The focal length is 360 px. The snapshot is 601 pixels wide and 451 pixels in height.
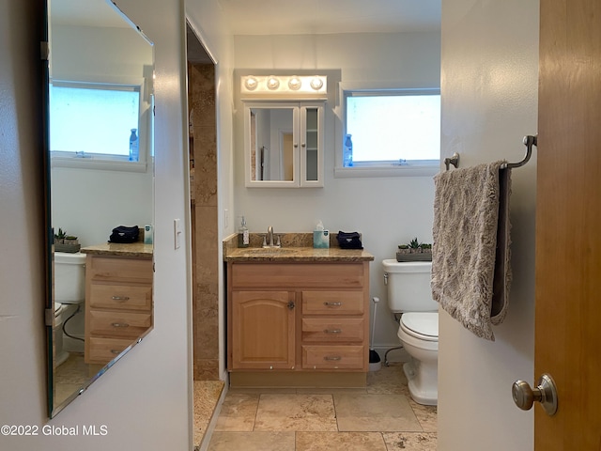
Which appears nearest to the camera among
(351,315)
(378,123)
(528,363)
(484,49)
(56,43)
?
(56,43)

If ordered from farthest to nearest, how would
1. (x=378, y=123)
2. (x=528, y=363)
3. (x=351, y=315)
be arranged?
(x=378, y=123) > (x=351, y=315) > (x=528, y=363)

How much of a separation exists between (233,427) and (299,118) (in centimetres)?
208

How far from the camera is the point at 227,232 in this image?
8.36 ft

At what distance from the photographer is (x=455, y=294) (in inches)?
41.9

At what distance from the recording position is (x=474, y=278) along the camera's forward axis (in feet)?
3.08

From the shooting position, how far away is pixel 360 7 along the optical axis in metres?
2.38

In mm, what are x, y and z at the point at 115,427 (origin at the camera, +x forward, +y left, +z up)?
(917, 470, -510)

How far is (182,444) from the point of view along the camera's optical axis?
145cm

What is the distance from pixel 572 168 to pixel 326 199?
2285 mm

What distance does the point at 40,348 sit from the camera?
633 millimetres

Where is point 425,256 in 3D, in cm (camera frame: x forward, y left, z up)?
(269, -93, -23)

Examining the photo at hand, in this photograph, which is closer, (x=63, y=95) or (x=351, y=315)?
(x=63, y=95)

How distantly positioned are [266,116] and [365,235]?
1.20 m

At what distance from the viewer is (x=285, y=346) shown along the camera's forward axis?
2.37 meters

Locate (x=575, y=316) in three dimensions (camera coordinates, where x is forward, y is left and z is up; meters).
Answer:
(0.56, -0.42, -0.14)

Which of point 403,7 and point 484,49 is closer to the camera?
point 484,49

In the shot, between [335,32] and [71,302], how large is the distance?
2667mm

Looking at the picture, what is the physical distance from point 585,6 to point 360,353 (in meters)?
2.16

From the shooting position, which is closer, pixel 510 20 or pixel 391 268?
pixel 510 20

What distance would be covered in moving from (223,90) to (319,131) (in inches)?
30.0

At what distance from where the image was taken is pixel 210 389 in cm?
217

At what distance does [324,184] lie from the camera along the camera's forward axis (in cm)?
282
